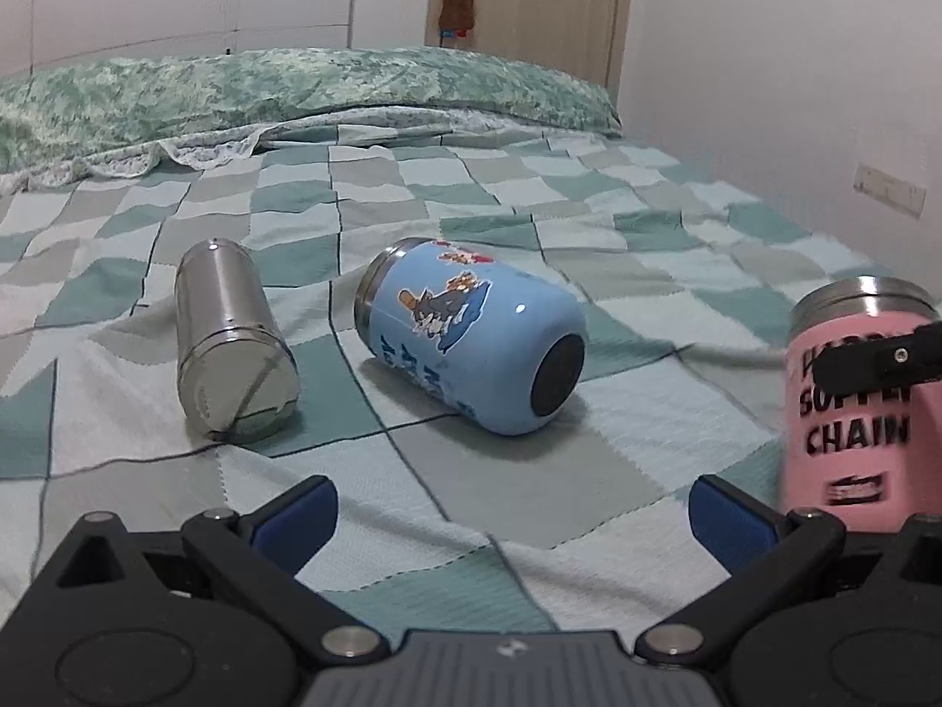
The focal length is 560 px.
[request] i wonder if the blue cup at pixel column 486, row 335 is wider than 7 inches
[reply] no
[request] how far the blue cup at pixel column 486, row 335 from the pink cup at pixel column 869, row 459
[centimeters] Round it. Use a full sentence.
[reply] The straight-line distance between the blue cup at pixel column 486, row 335 and the pink cup at pixel column 869, row 459 is 17 centimeters.
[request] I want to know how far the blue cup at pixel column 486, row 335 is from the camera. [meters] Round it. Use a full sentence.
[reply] The blue cup at pixel column 486, row 335 is at a depth of 0.26 meters.
